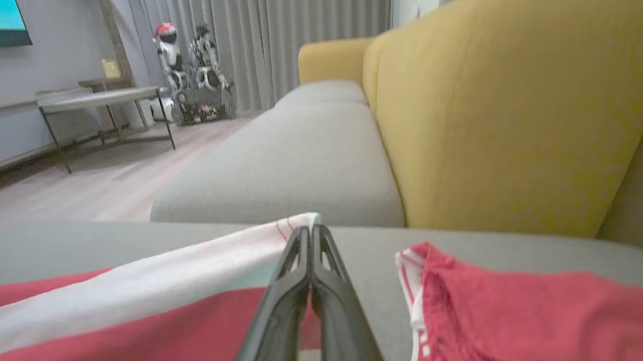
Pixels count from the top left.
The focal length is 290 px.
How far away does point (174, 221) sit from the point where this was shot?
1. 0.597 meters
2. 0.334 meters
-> 1
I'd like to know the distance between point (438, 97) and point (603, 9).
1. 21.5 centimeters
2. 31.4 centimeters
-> 1
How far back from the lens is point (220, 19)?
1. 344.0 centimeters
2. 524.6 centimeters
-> 1
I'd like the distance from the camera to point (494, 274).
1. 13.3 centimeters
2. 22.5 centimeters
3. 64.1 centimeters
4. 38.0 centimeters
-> 2
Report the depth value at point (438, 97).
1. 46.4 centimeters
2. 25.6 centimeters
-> 1
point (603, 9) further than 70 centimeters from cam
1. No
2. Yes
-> 1
